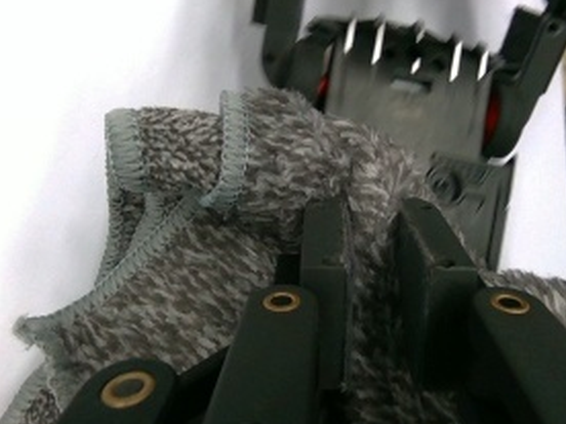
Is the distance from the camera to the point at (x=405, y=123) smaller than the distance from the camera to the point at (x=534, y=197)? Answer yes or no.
Yes

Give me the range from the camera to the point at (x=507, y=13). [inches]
6.8

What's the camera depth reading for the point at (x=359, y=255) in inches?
3.3

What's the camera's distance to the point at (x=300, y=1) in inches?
4.9

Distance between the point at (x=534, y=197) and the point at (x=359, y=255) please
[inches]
4.4

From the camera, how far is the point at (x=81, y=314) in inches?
3.8

